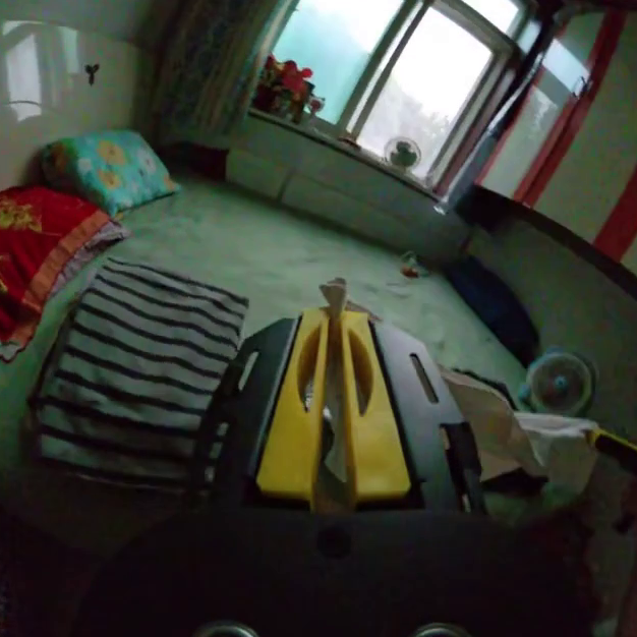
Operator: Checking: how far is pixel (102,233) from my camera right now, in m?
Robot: Looks like 0.643 m.
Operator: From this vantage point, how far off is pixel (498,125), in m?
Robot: About 1.231 m.
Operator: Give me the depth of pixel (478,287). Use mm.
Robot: I'd say 1724 mm.
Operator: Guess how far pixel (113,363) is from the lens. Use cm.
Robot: Around 32.9 cm.
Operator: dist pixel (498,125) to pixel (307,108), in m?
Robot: Close to 1.157 m.
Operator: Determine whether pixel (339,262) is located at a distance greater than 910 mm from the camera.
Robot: Yes
